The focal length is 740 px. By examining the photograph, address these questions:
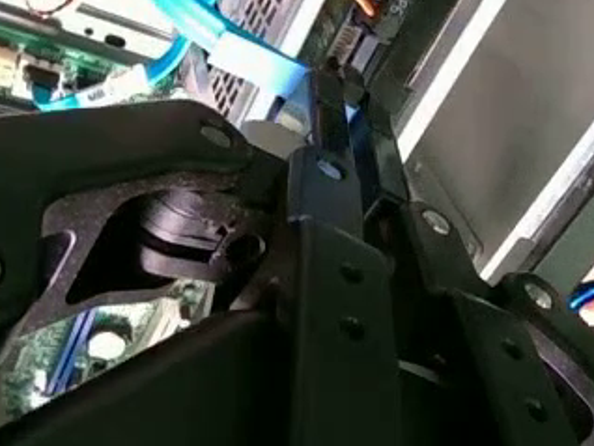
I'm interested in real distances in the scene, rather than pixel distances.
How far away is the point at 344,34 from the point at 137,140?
0.090m

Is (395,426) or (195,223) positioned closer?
(395,426)

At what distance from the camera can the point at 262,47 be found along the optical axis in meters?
0.151

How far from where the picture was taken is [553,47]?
0.786ft

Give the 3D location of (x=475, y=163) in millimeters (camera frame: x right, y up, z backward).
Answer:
(64, 22, -267)

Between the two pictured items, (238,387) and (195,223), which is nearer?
(238,387)

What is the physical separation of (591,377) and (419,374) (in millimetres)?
30

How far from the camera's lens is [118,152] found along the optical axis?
9.6 centimetres

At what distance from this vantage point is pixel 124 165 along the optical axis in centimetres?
9.5

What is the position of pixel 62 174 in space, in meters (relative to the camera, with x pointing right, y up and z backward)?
(-0.028, 0.006, -0.087)

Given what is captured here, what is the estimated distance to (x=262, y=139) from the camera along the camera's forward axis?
0.451 ft

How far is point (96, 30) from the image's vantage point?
0.310 meters

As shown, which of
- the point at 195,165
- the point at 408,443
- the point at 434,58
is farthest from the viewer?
the point at 434,58

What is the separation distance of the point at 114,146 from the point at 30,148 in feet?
0.039

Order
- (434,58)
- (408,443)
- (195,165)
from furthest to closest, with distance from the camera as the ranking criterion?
(434,58) → (195,165) → (408,443)

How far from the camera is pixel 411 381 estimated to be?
9.4 centimetres

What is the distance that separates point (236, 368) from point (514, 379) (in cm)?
3.4

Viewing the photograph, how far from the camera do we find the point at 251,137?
137mm

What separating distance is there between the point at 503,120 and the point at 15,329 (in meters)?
0.216

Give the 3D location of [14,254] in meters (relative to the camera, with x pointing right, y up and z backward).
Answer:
(-0.028, -0.003, -0.074)

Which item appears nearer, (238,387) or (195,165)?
(238,387)

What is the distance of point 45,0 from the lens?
29.1 cm

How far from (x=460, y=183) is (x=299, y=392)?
0.210 metres
